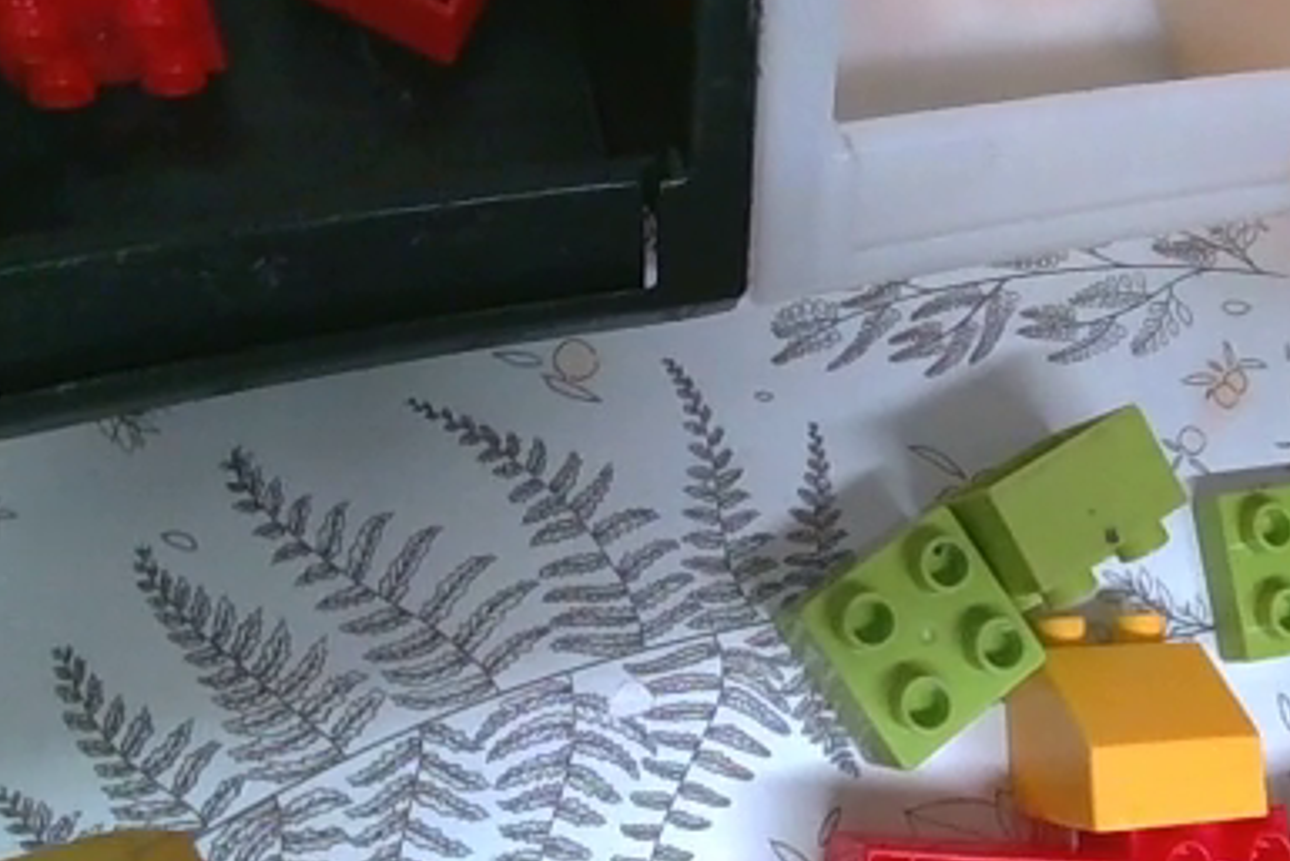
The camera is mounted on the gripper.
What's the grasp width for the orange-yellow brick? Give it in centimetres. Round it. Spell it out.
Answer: four centimetres
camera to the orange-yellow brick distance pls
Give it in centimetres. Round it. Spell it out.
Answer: twenty-one centimetres
